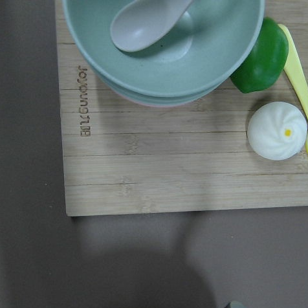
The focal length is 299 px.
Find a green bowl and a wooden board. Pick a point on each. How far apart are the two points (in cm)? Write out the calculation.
Green bowl: at (164, 39), depth ~ 25.2 cm
Wooden board: at (157, 175), depth ~ 32.0 cm
Offset across the image ~ 11.9 cm
Depth offset = 32.0 - 25.2 = 6.8 cm
Straight-line distance = sqrt(offset across the image**2 + depth offset**2) = sqrt(11.9**2 + 6.8**2) = 13.7 cm
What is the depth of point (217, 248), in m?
0.351
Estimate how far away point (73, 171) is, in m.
0.311
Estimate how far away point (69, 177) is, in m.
0.312
